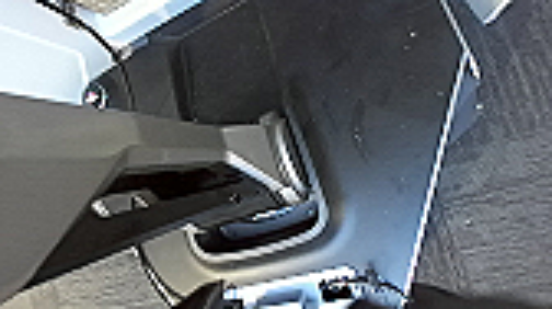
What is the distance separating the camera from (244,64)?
19.95 inches

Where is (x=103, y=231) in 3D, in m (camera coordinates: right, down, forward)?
(-0.081, 0.037, 0.140)

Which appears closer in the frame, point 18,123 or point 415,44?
point 18,123

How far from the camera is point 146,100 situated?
0.54 meters

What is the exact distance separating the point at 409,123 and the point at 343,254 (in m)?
0.19

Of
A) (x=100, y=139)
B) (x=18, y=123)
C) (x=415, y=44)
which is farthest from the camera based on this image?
(x=415, y=44)

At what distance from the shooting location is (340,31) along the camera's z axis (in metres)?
0.42

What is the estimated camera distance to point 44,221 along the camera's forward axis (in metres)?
0.11

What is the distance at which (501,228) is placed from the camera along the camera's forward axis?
1.947 ft

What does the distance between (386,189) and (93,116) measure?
33.9 cm

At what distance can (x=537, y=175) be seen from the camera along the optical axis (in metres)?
0.57

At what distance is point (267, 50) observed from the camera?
493mm

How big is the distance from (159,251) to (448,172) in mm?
608

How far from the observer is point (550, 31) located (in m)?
0.56

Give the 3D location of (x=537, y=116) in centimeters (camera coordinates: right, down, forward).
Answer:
(53.8, -8.1, 56.9)

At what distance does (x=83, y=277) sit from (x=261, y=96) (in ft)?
3.02

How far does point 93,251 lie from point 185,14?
2.762ft

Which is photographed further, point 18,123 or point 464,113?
point 464,113

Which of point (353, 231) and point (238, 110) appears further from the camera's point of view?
point (238, 110)

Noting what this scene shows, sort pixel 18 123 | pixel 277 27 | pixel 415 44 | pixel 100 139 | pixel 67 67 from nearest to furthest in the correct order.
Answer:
pixel 18 123, pixel 100 139, pixel 415 44, pixel 277 27, pixel 67 67

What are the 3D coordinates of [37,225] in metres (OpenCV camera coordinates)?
(-0.087, 0.026, 0.108)

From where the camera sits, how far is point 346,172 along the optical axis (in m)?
0.39

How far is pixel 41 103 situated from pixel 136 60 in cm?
49.0
